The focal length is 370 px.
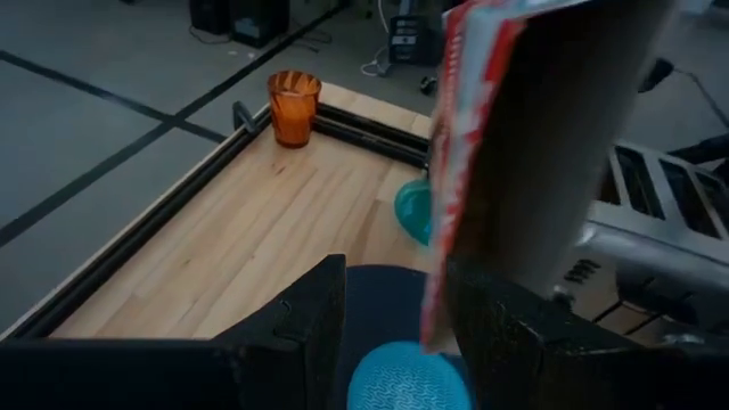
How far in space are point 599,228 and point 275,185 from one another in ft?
1.489

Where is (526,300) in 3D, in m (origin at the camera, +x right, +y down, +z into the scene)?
(0.033, 0.019, 0.075)

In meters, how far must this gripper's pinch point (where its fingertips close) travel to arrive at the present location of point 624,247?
0.372

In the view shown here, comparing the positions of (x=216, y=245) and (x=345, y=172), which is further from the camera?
(x=345, y=172)

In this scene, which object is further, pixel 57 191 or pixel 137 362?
pixel 57 191

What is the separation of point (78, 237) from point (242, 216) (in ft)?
4.359

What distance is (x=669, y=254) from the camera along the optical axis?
37.3 centimetres

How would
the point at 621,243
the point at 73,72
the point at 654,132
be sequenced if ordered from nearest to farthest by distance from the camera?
1. the point at 621,243
2. the point at 73,72
3. the point at 654,132

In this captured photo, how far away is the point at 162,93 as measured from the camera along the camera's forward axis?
2.199 metres

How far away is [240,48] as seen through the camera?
2751mm

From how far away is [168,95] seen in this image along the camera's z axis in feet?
7.215

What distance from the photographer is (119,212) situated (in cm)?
156.7

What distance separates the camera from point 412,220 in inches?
23.53

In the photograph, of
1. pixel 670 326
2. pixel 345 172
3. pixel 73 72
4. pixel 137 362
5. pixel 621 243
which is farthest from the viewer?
pixel 73 72

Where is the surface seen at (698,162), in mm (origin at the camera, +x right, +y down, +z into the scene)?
(477, -67, 524)

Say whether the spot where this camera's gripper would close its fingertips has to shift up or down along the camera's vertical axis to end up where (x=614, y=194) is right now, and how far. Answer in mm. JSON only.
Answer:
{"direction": "up", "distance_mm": 36}

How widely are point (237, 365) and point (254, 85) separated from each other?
8.621 ft

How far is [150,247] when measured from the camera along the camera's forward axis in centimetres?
48.1

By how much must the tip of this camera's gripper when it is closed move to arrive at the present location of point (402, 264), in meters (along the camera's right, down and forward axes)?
(0.042, 0.062, 0.425)

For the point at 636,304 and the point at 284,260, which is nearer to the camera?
the point at 636,304

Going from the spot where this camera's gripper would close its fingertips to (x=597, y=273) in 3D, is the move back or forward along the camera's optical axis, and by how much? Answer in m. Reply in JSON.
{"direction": "forward", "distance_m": 0.291}

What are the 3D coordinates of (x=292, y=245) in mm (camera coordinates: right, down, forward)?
(-106, 52, 525)

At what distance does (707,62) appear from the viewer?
426.3cm

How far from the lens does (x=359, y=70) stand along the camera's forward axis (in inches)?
111.27

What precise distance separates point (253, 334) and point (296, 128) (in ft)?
2.037

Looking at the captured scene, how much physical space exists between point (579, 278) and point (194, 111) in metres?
2.222

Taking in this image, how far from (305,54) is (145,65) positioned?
111.9 centimetres
